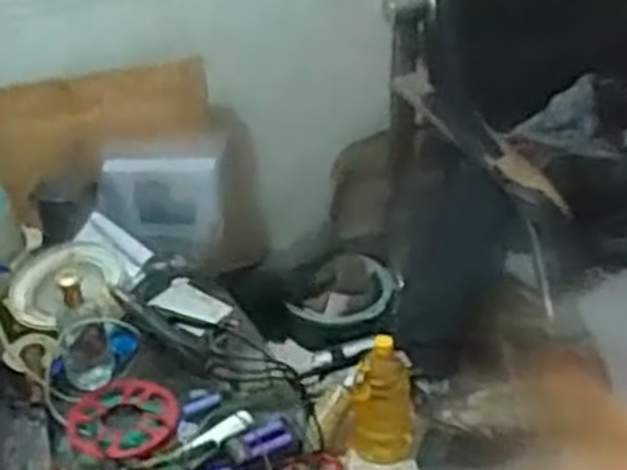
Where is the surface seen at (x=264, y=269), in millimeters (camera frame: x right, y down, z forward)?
(-110, 77, 2134)

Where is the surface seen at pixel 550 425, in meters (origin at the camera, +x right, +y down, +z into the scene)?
(0.454, 0.372, 1.919)

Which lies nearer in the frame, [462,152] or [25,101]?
[25,101]

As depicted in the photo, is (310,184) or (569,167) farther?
(310,184)

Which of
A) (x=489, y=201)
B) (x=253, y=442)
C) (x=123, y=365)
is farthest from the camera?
(x=489, y=201)

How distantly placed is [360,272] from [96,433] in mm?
802

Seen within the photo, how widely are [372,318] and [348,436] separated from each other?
32.7 cm

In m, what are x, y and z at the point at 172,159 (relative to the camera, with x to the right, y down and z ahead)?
(-0.279, -0.150, 1.894)

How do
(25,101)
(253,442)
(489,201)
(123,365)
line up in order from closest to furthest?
1. (253,442)
2. (123,365)
3. (25,101)
4. (489,201)

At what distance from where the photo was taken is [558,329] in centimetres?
176.3

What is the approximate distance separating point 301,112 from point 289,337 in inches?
19.62

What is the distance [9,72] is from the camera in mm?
1817

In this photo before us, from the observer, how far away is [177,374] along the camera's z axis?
163.6cm

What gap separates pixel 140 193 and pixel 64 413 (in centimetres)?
50.6

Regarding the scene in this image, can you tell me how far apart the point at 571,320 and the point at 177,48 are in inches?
36.68

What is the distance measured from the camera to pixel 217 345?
62.84 inches

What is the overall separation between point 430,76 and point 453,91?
55 millimetres

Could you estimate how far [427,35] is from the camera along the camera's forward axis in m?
2.009

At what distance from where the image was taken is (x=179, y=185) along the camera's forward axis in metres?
1.855

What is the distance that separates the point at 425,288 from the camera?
2.183 m

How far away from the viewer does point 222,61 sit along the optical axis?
6.722 feet

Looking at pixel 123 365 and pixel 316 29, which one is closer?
pixel 123 365

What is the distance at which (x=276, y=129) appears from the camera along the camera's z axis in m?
2.163
